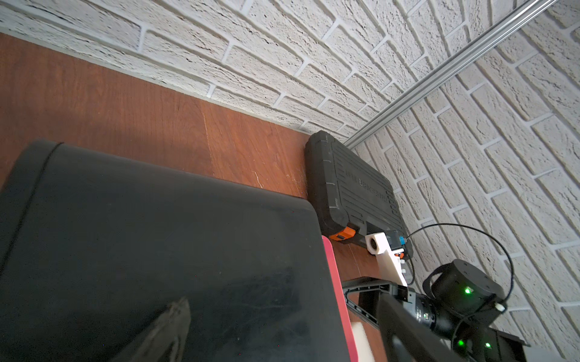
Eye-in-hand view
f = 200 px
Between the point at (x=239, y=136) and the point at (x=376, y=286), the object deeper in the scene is the point at (x=239, y=136).
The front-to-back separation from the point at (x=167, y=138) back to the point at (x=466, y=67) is 25.5 cm.
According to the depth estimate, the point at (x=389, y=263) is 33.1 cm from the camera.
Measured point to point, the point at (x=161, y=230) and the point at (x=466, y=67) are 84.3 cm apart.
